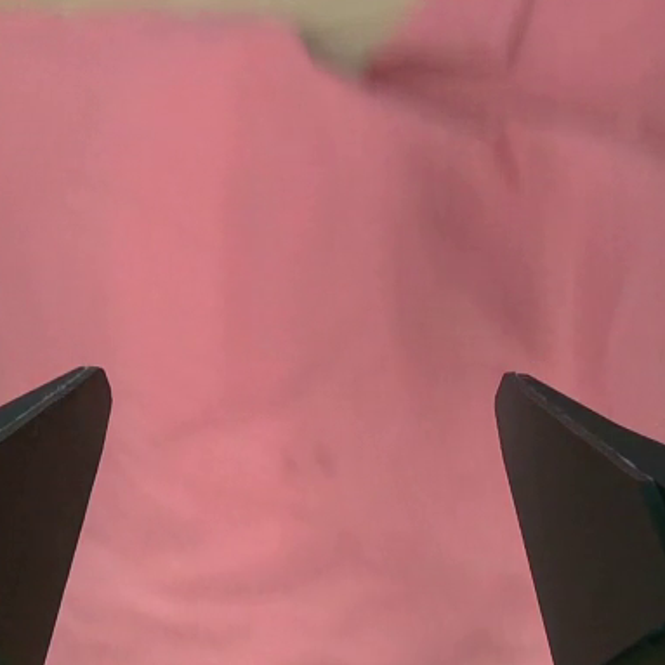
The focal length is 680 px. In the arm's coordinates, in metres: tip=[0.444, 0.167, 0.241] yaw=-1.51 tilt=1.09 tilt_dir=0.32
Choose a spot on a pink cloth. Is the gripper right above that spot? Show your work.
Pink cloth: at (582, 184)
Spot straight below the gripper: (490, 401)
Gap right in the image ≈ 0.048 m
Gap up in the image ≈ 0.102 m
Image right, in the arm's axes = (cos(yaw), sin(yaw)) = (cos(-1.51), sin(-1.51)) = (0.061, -0.998)
Image up, in the arm's axes = (-sin(yaw), cos(yaw)) = (0.998, 0.061)
Move = gap right × image right + gap up × image up = 0.048 × (0.061, -0.998) + 0.102 × (0.998, 0.061) = (0.105, -0.042) m
Target = tip + move = (0.444, 0.167) + (0.105, -0.042) = (0.549, 0.125) m
Length of the move = √(0.105² + (-0.042)²) = 0.113 m
Lined up (within 0.02 m)? 0.113 ≥ 0.02, so no
